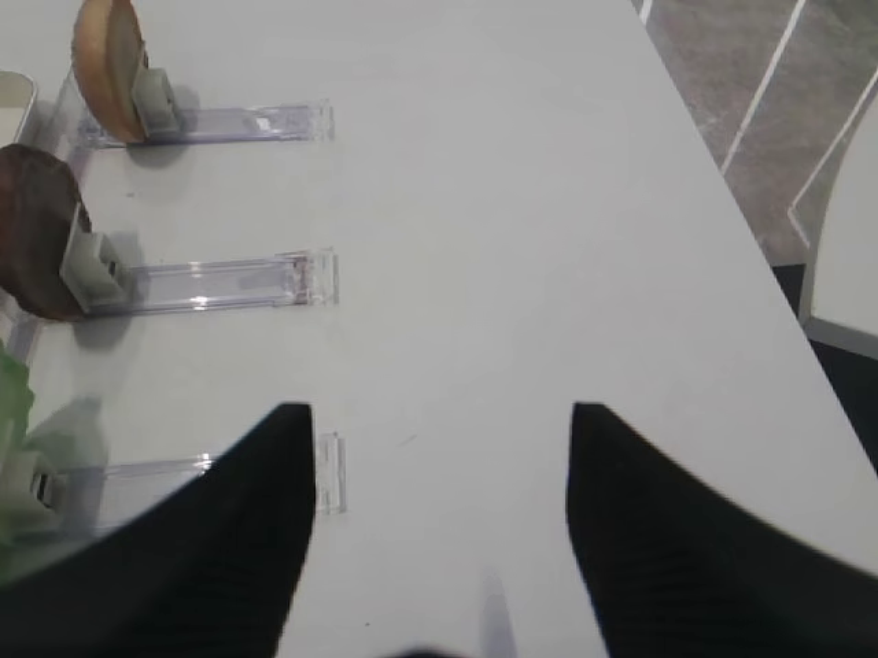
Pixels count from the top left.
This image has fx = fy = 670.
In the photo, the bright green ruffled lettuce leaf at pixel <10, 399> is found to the left of the gripper.
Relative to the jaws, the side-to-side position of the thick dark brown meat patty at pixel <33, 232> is 197 millimetres left.
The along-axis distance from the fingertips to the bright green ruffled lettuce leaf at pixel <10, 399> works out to 162 millimetres.
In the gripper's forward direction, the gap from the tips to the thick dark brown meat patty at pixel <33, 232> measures 216 millimetres.
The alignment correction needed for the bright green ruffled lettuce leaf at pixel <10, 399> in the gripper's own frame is 192 millimetres left and 81 millimetres down.
